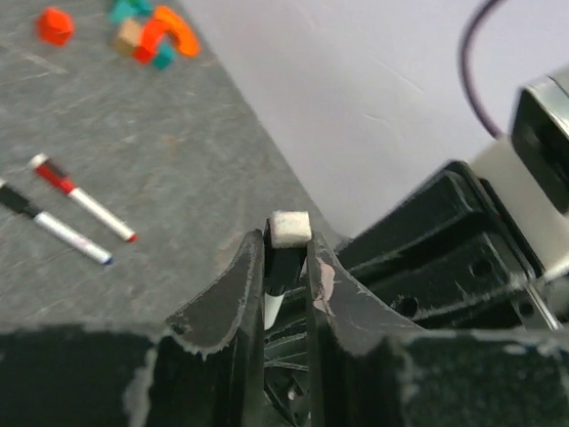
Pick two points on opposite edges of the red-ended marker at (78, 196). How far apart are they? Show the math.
Real span: about 11.1 cm
Opposite edges: (33, 157), (129, 241)
Span in the image = sqrt((129 - 33)^2 + (241 - 157)^2) = 128 px
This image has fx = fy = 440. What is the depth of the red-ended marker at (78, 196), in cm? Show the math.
Depth = focal length * real span / span in the image = 440 * 11.1 / 128 = 38.2 cm
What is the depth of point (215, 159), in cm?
60.9
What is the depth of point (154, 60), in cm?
60.4
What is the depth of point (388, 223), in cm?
19.0
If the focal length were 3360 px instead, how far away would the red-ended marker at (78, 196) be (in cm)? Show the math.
Depth = focal length * real span / span in the image = 3360 * 11.1 / 128 = 291.4 cm
